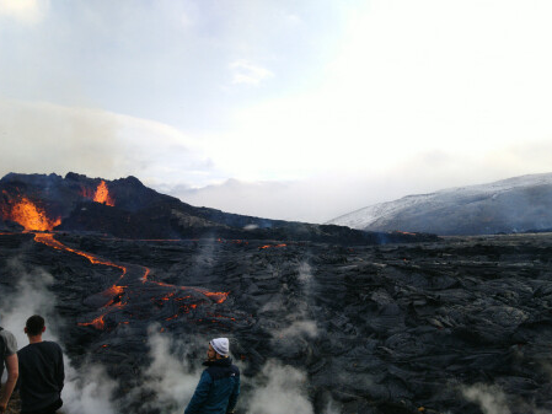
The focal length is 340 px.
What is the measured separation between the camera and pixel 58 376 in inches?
205

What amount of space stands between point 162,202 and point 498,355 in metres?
58.8

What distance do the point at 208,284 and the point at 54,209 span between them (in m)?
61.1

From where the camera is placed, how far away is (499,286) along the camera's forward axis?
751 inches

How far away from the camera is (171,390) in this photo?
11.2 m

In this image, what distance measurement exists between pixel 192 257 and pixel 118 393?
21381 mm

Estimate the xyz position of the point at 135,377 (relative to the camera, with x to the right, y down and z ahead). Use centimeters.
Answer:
(-489, 599, 1207)

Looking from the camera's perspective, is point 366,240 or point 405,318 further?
point 366,240

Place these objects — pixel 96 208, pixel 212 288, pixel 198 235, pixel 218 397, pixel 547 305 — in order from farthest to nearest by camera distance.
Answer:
pixel 96 208 > pixel 198 235 > pixel 212 288 > pixel 547 305 > pixel 218 397

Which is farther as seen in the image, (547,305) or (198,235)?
(198,235)

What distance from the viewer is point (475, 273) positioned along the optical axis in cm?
2222

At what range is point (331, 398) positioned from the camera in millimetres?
10703

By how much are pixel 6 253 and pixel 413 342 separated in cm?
2737

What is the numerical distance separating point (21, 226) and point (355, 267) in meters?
63.6

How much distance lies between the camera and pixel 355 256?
106ft

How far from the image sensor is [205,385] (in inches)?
177

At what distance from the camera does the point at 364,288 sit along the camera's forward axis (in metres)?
20.4

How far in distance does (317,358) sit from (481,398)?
5.82m

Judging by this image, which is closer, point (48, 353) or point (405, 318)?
point (48, 353)

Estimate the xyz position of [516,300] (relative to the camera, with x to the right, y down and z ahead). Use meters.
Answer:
(12.27, 4.77, 17.19)

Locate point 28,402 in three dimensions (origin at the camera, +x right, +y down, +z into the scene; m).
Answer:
(-3.49, 2.77, 4.91)

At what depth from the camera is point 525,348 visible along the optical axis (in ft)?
40.3

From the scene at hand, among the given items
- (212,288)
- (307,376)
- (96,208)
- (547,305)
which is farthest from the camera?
(96,208)
